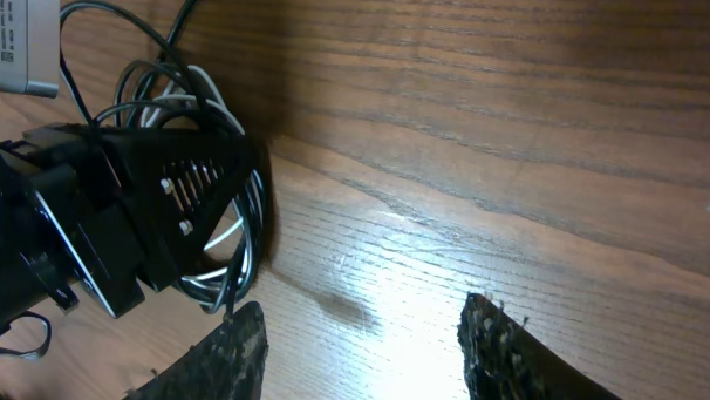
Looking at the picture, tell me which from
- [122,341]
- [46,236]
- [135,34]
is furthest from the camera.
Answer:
[122,341]

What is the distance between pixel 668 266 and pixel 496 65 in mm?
110

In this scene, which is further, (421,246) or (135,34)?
(135,34)

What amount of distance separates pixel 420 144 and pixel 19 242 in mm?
169

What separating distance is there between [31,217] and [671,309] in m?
0.26

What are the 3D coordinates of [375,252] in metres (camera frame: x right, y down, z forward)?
(0.011, 0.029, 0.213)

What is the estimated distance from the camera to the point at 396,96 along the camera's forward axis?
0.620ft

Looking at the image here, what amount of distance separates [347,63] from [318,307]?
5.72 inches

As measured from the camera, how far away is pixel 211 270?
26.4 centimetres

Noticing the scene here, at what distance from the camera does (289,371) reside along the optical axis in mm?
260

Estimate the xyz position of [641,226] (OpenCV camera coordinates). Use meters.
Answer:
(0.118, 0.011, 0.156)

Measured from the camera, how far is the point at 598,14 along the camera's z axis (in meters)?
0.15

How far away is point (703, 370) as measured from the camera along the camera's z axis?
0.16m

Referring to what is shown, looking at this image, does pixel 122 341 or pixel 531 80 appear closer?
pixel 531 80

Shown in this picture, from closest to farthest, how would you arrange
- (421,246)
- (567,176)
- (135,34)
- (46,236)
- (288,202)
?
1. (46,236)
2. (567,176)
3. (421,246)
4. (288,202)
5. (135,34)

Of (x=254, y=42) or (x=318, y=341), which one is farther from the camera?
(x=318, y=341)

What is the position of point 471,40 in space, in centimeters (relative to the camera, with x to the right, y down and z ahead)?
(5.2, -7.1, 16.9)

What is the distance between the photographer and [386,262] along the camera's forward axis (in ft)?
0.69

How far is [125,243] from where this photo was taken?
0.488 ft

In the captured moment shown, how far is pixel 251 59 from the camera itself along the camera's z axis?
221 mm

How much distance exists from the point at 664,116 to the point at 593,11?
0.05 meters

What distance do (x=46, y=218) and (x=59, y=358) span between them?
0.38 metres

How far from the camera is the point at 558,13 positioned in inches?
6.03
